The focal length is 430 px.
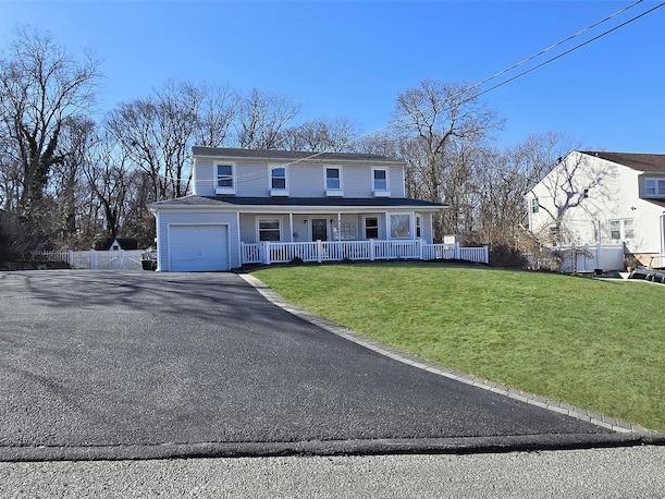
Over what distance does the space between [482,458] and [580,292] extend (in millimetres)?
9964

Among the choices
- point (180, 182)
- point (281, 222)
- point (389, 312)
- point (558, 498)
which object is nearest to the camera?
point (558, 498)

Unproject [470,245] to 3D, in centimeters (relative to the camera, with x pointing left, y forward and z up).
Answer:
(-820, 2568, 23)

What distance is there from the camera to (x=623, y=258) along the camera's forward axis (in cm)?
2650

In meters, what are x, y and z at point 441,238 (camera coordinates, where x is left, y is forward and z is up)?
(-9.58, 38.12, 1.01)

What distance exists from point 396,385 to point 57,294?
8.23 metres

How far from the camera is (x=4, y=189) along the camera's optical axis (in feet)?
103

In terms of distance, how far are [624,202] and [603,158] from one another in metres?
3.62

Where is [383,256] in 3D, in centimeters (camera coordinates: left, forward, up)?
(-242, 2048, -33)

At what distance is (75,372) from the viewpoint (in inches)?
194

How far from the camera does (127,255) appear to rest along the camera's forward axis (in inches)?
937

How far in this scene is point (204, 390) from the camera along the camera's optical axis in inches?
182

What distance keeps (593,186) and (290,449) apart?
32.8 m

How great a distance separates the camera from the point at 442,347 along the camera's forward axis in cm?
680

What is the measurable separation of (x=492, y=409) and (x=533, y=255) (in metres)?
21.1

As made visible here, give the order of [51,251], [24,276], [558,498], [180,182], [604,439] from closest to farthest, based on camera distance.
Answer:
[558,498]
[604,439]
[24,276]
[51,251]
[180,182]

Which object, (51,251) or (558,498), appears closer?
(558,498)

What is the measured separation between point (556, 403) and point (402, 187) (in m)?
20.1

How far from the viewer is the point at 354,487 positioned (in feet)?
10.1

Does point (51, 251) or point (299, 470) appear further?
point (51, 251)

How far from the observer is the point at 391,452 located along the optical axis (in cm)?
364

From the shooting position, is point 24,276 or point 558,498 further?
point 24,276

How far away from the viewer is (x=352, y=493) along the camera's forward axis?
3.01 meters
